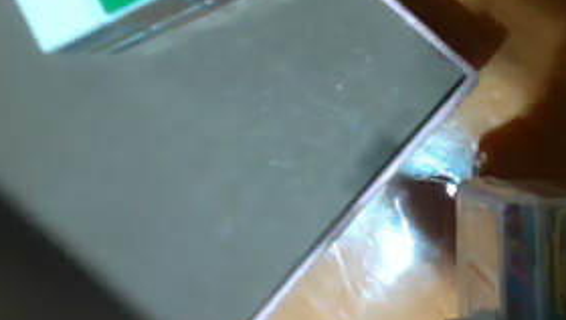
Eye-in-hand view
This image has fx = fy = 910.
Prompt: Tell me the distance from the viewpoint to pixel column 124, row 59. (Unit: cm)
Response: approx. 30.9 cm

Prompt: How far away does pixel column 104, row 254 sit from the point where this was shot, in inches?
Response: approx. 12.4 in

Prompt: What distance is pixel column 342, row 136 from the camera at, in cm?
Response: approx. 29.8 cm

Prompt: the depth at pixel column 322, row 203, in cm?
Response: approx. 30.2 cm

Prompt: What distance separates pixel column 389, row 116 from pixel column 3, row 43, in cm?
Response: approx. 13.0 cm

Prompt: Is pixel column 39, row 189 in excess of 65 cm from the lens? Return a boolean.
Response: false

